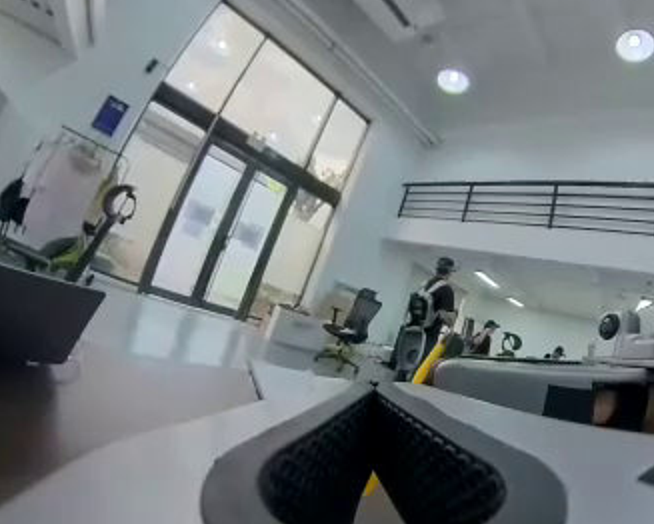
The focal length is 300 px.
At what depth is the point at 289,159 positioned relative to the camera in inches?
180.91

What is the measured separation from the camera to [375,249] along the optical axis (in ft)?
18.361

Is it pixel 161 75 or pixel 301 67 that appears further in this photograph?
pixel 301 67

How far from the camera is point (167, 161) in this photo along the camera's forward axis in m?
3.642

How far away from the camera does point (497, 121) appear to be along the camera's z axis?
4.687m

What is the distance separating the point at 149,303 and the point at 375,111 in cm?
480.2

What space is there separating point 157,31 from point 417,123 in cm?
448.9

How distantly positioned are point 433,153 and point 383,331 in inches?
150.32

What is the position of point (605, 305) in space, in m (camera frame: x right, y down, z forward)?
(4.931, 0.886, 4.106)

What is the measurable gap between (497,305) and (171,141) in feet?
24.265

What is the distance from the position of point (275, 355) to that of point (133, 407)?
317.4 centimetres

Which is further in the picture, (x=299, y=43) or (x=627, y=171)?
(x=299, y=43)

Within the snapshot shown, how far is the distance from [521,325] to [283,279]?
17.889 feet

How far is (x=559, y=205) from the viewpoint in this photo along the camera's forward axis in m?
3.480

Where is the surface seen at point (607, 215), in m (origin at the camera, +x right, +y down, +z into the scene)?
(3.662, -0.564, 2.960)

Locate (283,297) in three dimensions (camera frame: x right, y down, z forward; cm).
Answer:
(-71.0, 56.5, 488.4)

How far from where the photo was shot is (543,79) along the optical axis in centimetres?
372.1

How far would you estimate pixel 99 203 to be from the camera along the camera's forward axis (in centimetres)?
295.0

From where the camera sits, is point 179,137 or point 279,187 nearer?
point 179,137

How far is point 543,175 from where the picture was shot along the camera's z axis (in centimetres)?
378.7

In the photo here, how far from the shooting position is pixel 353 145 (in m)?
5.224
